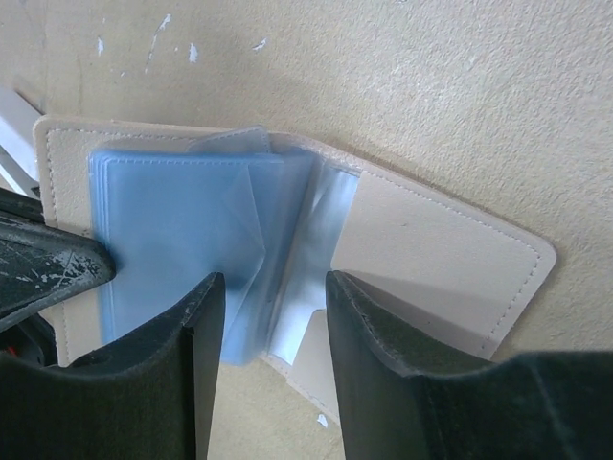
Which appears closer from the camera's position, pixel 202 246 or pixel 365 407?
pixel 365 407

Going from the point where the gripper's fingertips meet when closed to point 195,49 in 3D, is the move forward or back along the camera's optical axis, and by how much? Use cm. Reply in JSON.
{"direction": "forward", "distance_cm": 2.1}

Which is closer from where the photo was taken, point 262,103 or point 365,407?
point 365,407

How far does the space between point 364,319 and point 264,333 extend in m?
0.085

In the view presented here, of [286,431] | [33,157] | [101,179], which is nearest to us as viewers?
[101,179]

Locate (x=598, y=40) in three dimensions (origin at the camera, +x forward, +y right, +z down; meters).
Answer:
(0.100, 0.067, -0.043)

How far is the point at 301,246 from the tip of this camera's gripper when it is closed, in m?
0.018

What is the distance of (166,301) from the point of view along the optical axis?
143 mm

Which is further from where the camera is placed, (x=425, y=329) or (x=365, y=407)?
(x=425, y=329)

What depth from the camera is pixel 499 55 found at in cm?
11.1

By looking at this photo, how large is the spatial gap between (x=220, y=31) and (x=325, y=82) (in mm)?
53

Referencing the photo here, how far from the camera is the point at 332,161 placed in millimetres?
145

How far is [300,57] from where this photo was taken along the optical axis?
0.144 m

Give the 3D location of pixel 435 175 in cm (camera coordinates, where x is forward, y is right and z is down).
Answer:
(12.7, 3.8, -1.6)

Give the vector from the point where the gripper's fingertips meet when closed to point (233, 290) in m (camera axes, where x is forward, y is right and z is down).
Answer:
(0.001, -0.015, 0.004)

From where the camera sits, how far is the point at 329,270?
15.2 cm

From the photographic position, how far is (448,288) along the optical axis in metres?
0.132

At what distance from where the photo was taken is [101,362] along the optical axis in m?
0.069

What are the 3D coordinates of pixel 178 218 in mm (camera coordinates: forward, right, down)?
(130, -41, -3)

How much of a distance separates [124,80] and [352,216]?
0.457 ft

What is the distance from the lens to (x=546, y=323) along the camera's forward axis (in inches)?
4.67

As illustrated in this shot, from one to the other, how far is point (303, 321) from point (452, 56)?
0.108 metres

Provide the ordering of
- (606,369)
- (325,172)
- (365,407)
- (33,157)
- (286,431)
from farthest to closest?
1. (33,157)
2. (286,431)
3. (325,172)
4. (365,407)
5. (606,369)

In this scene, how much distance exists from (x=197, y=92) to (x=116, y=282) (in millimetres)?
88

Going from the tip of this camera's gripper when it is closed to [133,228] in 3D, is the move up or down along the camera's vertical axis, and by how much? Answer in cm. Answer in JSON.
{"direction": "up", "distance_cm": 1.8}

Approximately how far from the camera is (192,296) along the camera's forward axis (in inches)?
4.48

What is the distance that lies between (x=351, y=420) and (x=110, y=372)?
2.24 inches
